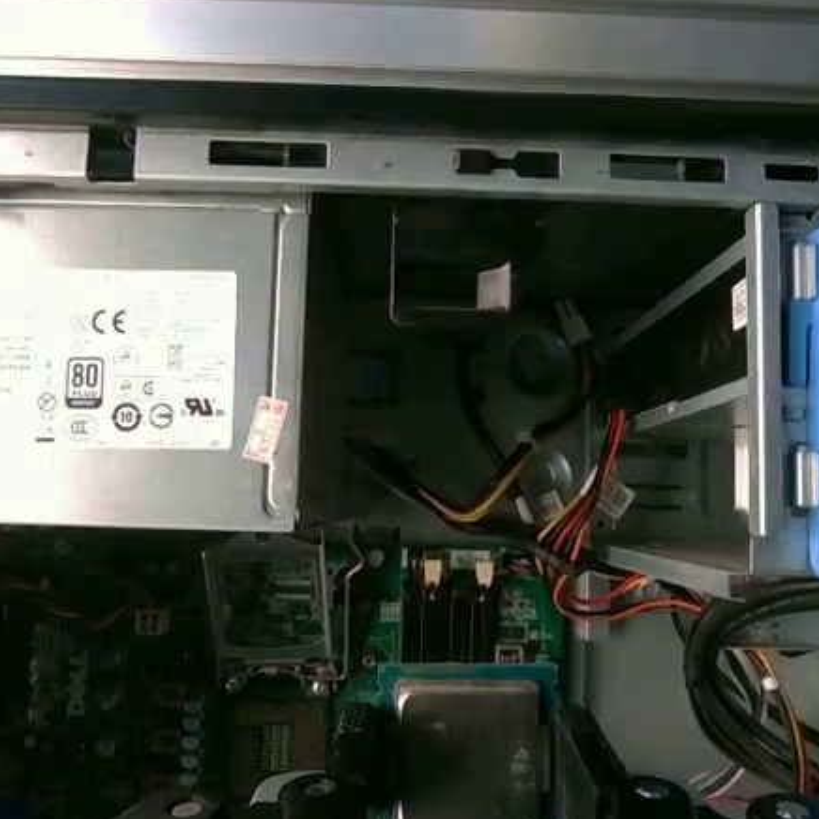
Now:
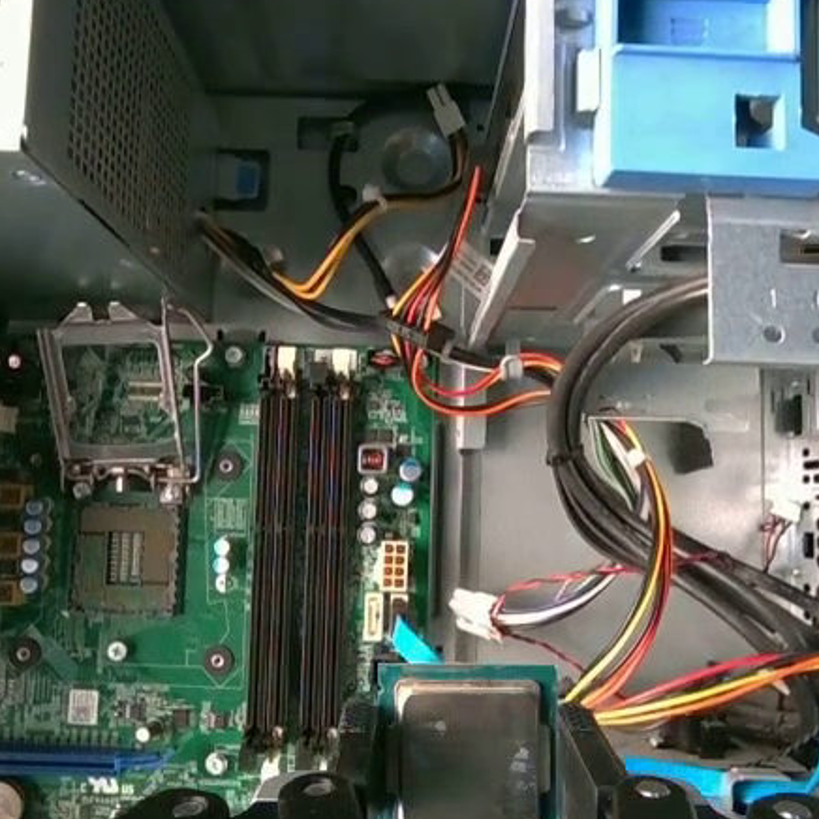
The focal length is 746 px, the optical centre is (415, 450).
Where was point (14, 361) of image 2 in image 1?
[170, 568]
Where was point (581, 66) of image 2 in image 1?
[800, 463]
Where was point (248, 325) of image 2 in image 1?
[383, 522]
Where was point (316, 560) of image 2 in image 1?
hidden
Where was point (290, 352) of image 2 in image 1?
[436, 565]
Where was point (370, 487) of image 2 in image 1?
hidden
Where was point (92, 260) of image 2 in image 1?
hidden
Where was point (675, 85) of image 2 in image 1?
out of view
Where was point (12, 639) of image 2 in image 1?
out of view
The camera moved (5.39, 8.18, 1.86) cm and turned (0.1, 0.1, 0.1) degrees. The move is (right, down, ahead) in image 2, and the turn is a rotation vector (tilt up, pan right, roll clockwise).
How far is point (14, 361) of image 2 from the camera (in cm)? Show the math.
Match in image 1: (170, 568)
Lens distortion: small
Corrected for the turn = (170, 568) rotated by (-0.1, -0.1, -0.1) degrees = (169, 570)
Shift in y = 570 − 361 = 209 px
Pixels from centre = 570 − 450 = 120 px
Depth = (focal length × move down − pixels from centre × move ahead) / shift = (746 × 8.18 − 120 × 1.86) / 209 = (6102.28 − 223.2) / 209 = 5879.08 / 209 = 28.1 cm
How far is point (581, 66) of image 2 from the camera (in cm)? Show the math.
Match in image 1: (800, 463)
Lens distortion: small
Corrected for the turn = (800, 463) rotated by (-0.1, -0.1, -0.1) degrees = (798, 464)
Shift in y = 464 − 66 = 398 px
Pixels from centre = 464 − 450 = 14 px
Depth = (focal length × move down − pixels from centre × move ahead) / shift = (746 × 8.18 − 14 × 1.86) / 398 = (6102.28 − 26.04) / 398 = 6076.24 / 398 = 15.3 cm
